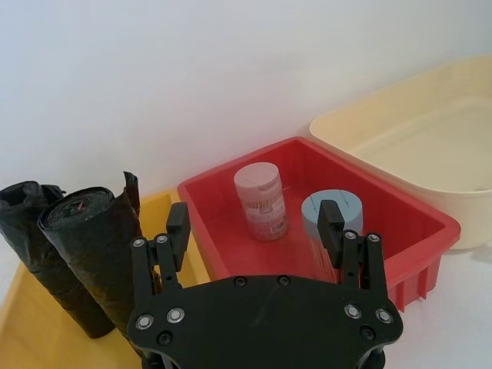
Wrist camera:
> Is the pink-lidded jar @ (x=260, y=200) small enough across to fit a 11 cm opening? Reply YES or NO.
YES
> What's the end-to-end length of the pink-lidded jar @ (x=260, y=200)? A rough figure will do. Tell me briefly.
around 10 cm
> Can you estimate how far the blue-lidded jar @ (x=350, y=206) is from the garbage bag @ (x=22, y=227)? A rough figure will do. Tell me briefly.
I'd say 26 cm.
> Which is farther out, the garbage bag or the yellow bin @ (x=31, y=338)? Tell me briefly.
The yellow bin, it's more distant.
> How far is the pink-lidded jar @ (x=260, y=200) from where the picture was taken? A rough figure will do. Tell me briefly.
Looks like 34 cm.
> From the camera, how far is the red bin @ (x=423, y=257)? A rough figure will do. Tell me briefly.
22 cm, roughly.
